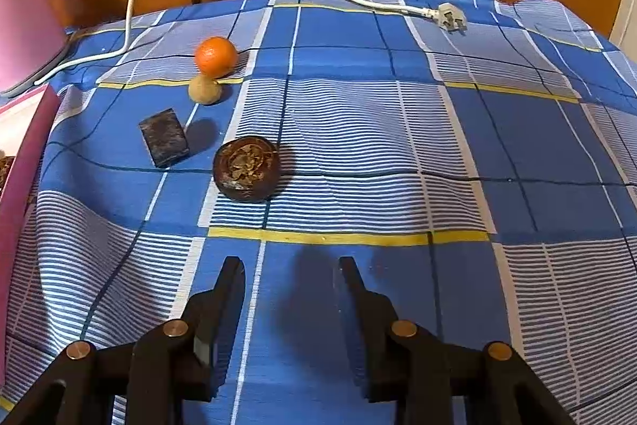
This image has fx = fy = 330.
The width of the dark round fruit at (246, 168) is 1.6 inches.
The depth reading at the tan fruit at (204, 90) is 10.1 inches.
